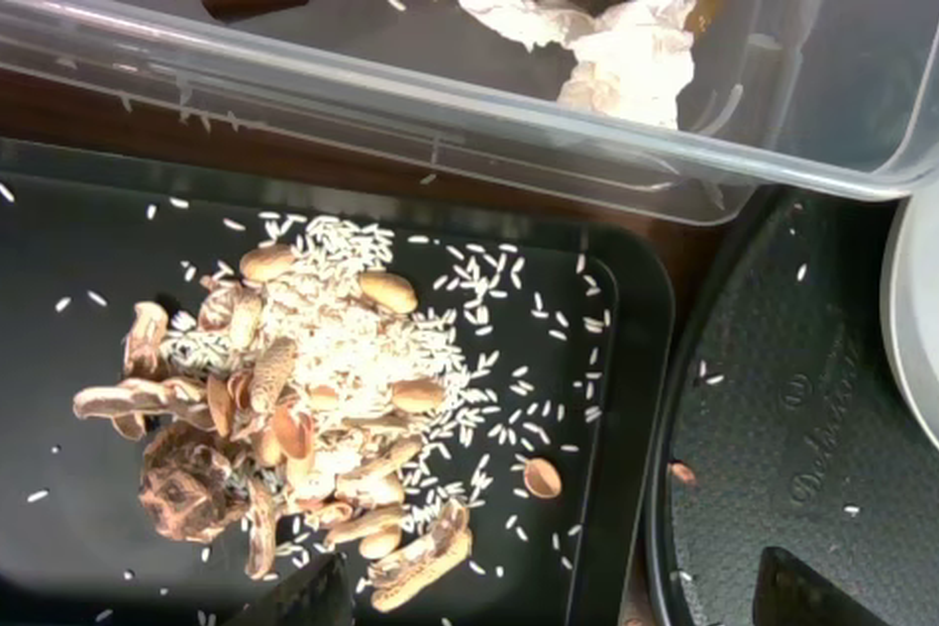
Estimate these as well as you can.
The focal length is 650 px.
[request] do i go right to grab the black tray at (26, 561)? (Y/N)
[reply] N
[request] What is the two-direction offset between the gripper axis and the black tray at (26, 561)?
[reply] left by 19.5 cm, down by 9.8 cm
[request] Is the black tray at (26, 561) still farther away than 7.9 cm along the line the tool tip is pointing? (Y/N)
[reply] Y
